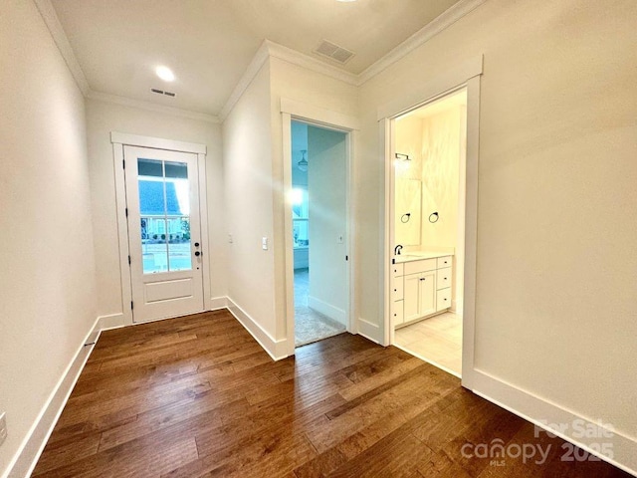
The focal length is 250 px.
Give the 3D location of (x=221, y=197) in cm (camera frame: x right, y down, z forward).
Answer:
(-152, -65, 394)

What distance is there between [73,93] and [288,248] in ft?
8.92

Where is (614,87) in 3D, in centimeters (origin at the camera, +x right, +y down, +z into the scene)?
(155, -79, 132)

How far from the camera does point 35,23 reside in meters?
1.72

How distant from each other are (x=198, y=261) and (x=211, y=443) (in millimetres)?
2698

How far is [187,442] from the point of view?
1.55 metres

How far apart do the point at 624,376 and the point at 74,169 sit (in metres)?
4.45

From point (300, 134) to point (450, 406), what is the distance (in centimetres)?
490

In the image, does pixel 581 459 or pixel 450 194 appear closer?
pixel 581 459

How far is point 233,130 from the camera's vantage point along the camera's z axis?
337 centimetres

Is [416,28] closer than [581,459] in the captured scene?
No

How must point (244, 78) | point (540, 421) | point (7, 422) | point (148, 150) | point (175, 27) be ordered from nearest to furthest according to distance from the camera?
point (7, 422) → point (540, 421) → point (175, 27) → point (244, 78) → point (148, 150)

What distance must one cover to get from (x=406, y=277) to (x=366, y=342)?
90 cm

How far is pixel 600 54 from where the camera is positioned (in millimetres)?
1350

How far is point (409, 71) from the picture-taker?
231 centimetres

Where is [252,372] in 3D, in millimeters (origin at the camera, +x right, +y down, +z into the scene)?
(-595, 1203, 2268)

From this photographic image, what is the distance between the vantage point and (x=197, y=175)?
12.2ft

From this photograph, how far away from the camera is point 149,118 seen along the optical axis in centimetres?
340

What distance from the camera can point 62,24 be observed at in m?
2.00

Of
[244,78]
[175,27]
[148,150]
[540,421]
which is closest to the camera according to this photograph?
[540,421]

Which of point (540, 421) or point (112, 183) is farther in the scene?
point (112, 183)

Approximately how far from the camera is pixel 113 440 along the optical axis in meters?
1.57

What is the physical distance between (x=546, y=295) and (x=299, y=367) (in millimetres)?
1968
